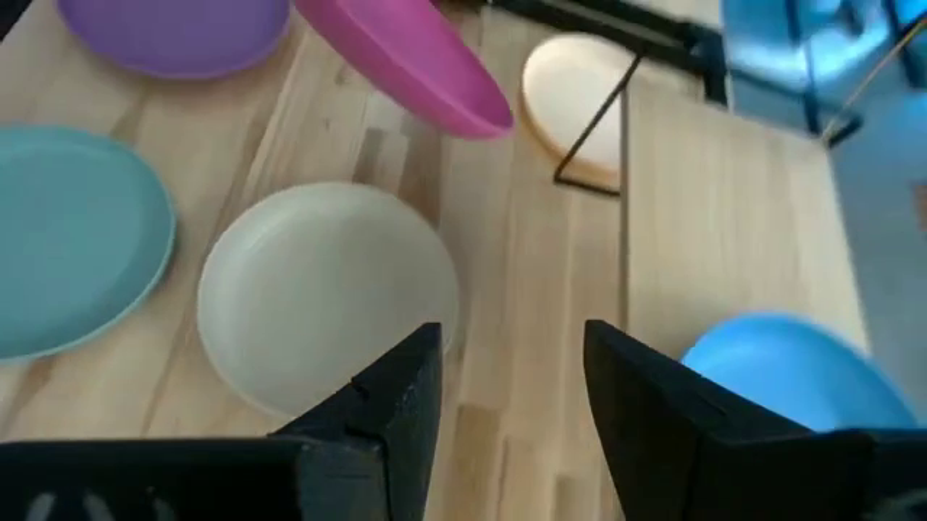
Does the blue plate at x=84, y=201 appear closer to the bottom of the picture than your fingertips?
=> no
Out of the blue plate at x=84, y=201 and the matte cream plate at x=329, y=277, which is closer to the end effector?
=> matte cream plate
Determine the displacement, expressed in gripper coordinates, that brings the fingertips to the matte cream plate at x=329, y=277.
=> left: 135 mm, down: 101 mm and forward: 281 mm
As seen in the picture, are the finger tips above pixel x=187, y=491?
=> yes
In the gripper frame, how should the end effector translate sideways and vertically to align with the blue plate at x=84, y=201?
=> left: 325 mm and down: 32 mm
